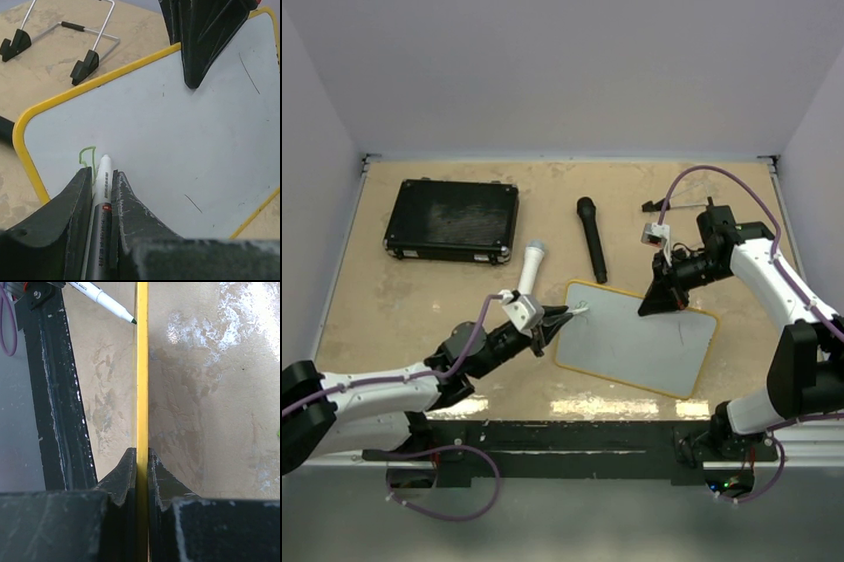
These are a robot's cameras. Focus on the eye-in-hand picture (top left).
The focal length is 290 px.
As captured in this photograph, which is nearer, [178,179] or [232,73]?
[178,179]

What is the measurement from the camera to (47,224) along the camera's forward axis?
0.078m

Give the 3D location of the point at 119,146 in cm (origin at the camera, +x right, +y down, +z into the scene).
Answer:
(-1.5, 0.5, 21.2)

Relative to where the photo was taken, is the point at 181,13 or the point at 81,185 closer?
the point at 81,185

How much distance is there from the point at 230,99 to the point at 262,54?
0.070m

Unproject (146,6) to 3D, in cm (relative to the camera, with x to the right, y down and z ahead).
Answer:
(1.7, -34.1, 73.2)

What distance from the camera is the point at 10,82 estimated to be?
461 millimetres

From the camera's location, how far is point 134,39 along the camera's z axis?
23.26 inches

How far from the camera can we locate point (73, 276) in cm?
8.0

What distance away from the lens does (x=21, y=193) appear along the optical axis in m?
0.327

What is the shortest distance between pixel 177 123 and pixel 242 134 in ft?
0.311

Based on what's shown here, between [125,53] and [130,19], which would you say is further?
[130,19]

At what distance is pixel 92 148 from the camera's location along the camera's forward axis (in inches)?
7.82

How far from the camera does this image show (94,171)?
0.663ft

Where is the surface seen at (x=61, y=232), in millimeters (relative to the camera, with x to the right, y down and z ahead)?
(-20, 23, 72)

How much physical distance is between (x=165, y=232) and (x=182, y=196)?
185 mm

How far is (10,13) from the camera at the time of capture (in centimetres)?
62.6

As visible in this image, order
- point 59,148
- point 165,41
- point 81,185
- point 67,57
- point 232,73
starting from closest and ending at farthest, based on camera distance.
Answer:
point 81,185 → point 59,148 → point 232,73 → point 67,57 → point 165,41

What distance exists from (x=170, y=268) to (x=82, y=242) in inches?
2.90

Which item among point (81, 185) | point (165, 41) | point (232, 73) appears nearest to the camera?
point (81, 185)

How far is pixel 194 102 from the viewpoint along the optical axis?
25.5cm

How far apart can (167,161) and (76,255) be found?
164 mm

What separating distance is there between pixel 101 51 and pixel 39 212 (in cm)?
49.7
